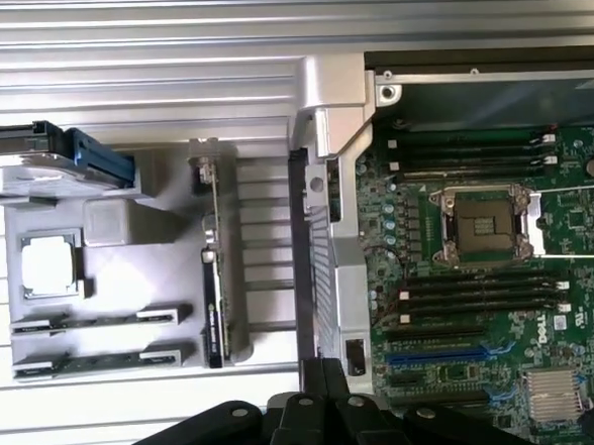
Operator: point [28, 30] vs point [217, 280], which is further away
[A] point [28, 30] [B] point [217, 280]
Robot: A
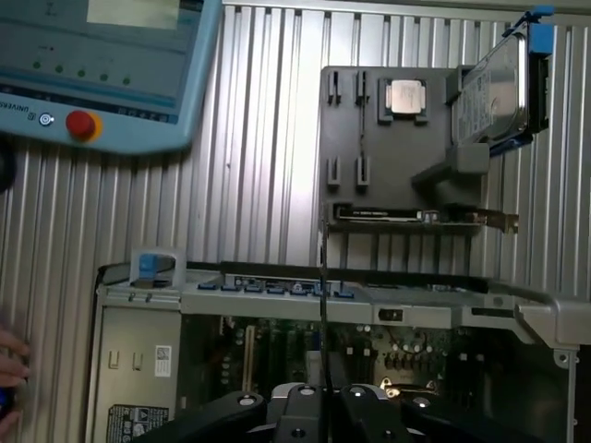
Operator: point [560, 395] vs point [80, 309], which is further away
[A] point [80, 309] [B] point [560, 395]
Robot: A
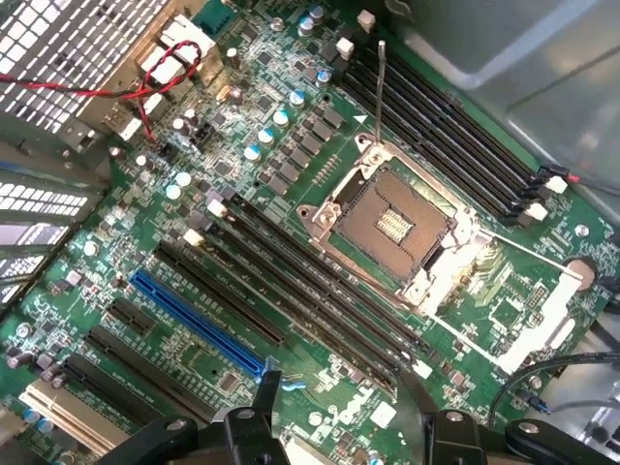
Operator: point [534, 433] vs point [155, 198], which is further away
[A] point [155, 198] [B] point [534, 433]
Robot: A
